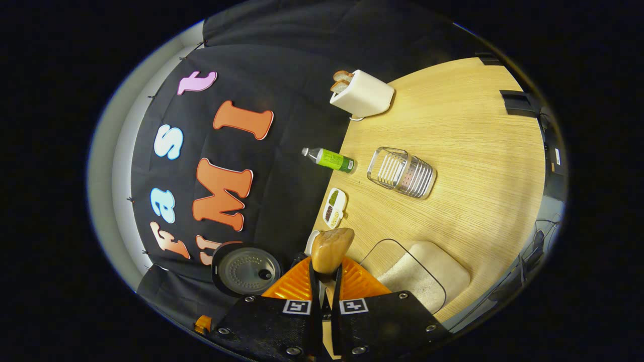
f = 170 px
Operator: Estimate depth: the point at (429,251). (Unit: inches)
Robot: about 8.0 in
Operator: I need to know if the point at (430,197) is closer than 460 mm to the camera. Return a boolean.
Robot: true
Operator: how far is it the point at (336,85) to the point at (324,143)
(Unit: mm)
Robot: about 377 mm
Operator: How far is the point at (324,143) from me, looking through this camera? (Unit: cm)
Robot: about 77.8 cm
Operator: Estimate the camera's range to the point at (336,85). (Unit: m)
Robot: about 0.426 m
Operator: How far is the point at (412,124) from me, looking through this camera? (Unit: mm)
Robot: about 351 mm
